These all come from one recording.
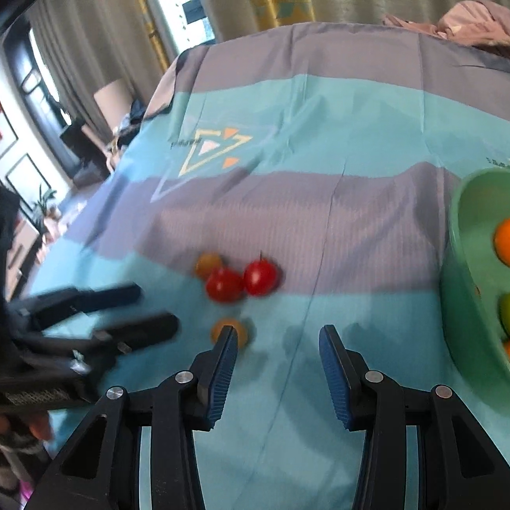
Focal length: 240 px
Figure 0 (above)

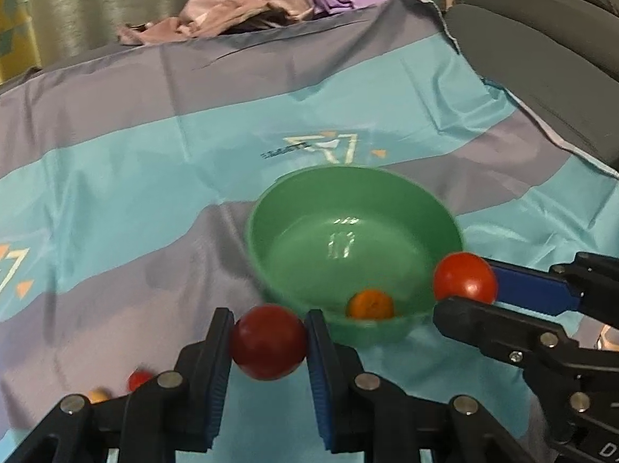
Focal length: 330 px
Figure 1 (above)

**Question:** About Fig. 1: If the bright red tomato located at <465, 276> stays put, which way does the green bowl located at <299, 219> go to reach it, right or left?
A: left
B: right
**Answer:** B

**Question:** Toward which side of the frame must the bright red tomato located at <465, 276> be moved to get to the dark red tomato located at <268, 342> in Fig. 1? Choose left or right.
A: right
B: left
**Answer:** B

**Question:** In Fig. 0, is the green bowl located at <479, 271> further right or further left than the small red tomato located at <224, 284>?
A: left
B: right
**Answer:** B

